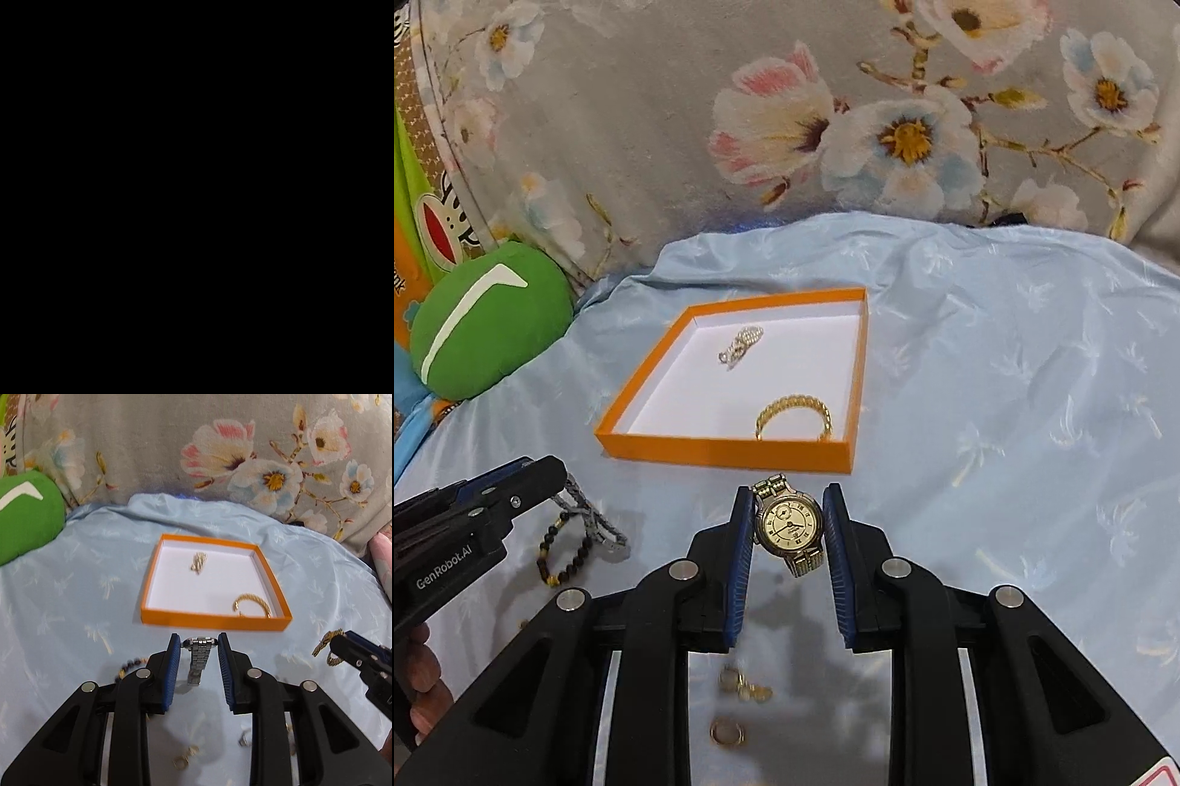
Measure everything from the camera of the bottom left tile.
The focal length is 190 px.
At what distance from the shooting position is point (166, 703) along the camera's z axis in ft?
0.20

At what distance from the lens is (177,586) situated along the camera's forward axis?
11.76 inches

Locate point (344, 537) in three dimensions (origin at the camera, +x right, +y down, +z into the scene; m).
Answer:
(0.546, -0.193, 0.501)

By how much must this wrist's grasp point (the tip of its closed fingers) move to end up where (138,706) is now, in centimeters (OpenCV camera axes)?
(-2.1, 0.6, -7.7)

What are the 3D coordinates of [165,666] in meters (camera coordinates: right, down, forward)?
(-0.014, 0.036, 0.081)

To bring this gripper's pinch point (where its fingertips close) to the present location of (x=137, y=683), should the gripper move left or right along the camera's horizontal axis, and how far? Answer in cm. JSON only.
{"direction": "left", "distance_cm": 2.5}

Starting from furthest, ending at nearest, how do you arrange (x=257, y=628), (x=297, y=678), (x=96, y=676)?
(x=257, y=628)
(x=297, y=678)
(x=96, y=676)

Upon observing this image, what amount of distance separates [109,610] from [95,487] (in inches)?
15.95

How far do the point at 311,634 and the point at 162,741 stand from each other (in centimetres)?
26.2

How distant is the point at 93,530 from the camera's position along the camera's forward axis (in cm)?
38.3

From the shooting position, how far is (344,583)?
0.39 meters

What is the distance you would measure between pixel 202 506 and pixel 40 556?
41.3cm

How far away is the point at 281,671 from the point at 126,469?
1.794 ft

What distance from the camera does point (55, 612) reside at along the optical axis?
0.21 m

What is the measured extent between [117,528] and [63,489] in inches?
10.52

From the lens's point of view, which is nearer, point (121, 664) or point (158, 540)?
point (121, 664)

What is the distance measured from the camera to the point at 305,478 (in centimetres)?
39.4

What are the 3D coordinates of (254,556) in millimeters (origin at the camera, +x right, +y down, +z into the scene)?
(128, -73, 388)

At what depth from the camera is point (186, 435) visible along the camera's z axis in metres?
0.33

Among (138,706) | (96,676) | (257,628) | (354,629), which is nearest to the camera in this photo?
(138,706)

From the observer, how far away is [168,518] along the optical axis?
1.386ft

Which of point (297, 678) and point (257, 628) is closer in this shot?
point (297, 678)

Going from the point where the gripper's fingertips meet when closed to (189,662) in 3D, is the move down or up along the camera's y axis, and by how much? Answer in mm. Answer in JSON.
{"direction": "down", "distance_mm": 49}

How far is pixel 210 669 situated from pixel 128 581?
187 mm

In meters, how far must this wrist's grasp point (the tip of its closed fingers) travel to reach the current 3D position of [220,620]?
0.10

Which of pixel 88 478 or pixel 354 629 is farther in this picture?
pixel 88 478

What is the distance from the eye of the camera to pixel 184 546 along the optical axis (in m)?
0.38
